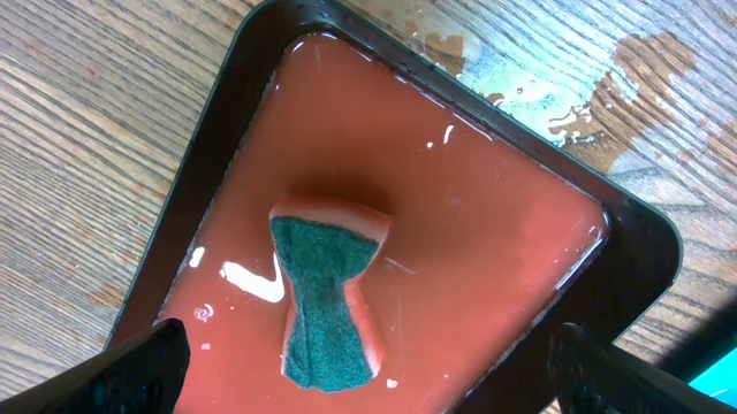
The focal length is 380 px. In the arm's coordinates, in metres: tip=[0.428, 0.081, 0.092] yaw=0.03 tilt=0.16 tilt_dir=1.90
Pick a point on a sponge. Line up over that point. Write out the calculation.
Sponge: at (328, 231)
Where the gripper would land: (375, 238)
Offset right in the picture ≈ -0.020 m
Offset up in the picture ≈ 0.004 m
Picture right, in the arm's axes = (cos(yaw), sin(yaw)) = (cos(0.03), sin(0.03)) = (1.000, 0.030)
Picture up, in the arm's axes = (-sin(yaw), cos(yaw)) = (-0.030, 1.000)
Move = offset right * picture right + offset up * picture up = -0.020 * (1.000, 0.030) + 0.004 * (-0.030, 1.000) = (-0.020, 0.003) m
Target = tip + move = (0.428, 0.081) + (-0.020, 0.003) = (0.408, 0.084) m
Distance to move = sqrt((-0.020)^2 + 0.003^2) = 0.02022 m
Lined up to begin with (within 0.02 m)? 0.02022 >= 0.02, so no
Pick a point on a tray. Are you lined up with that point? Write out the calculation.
Tray: at (628, 276)
Where the gripper would land: (375, 238)
Offset right in the picture ≈ 0.122 m
Offset up in the picture ≈ -0.025 m
Picture right, in the arm's axes = (cos(yaw), sin(yaw)) = (cos(0.03), sin(0.03)) = (1.000, 0.030)
Picture up, in the arm's axes = (-sin(yaw), cos(yaw)) = (-0.030, 1.000)
Move = offset right * picture right + offset up * picture up = 0.122 * (1.000, 0.030) + (-0.025) * (-0.030, 1.000) = (0.123, -0.021) m
Target = tip + move = (0.428, 0.081) + (0.123, -0.021) = (0.551, 0.060) m
Distance to move = sqrt(0.123^2 + (-0.021)^2) = 0.125 m
Lined up (within 0.02 m)? 0.125 >= 0.02, so no
